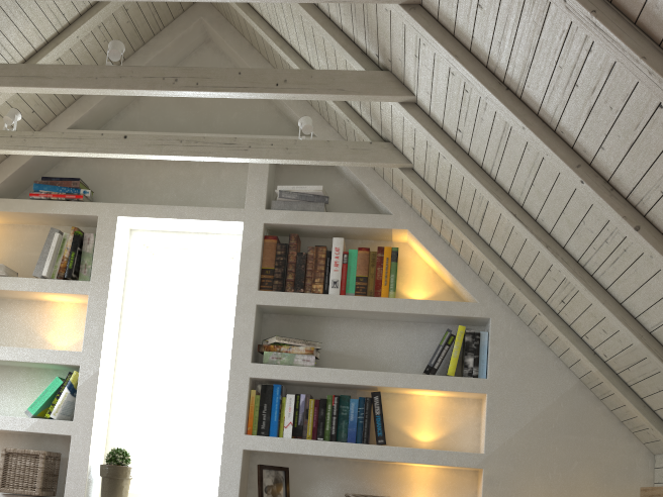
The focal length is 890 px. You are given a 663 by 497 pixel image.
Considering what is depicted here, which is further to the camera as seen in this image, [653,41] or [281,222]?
[281,222]

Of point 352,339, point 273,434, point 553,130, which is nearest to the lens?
point 553,130

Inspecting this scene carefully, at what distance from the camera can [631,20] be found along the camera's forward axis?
174 centimetres

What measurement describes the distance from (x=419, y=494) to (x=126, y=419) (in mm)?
1438

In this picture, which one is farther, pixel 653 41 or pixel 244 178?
pixel 244 178

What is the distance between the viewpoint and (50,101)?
165 inches

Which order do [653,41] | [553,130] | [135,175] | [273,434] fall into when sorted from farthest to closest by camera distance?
[135,175] > [273,434] > [553,130] > [653,41]

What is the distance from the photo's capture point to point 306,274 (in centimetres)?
406

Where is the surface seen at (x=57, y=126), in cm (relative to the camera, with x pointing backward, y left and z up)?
(-431, 133, 59)

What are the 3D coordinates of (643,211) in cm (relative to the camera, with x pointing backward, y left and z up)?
(-224, -76, 9)

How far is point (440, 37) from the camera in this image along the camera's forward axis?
2.42 meters

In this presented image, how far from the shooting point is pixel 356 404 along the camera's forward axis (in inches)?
152

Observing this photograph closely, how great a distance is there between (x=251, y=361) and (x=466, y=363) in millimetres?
948

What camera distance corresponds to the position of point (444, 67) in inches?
103

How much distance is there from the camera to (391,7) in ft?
8.23

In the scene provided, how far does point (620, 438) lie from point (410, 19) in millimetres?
2135

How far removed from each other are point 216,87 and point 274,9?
2.31ft

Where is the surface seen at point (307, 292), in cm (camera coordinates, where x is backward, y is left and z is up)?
(-404, 11, -20)

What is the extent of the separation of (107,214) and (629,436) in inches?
99.3

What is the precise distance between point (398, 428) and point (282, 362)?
614mm

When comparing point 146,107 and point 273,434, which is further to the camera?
point 146,107

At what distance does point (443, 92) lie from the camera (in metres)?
2.76

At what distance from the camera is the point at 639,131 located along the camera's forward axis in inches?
78.4
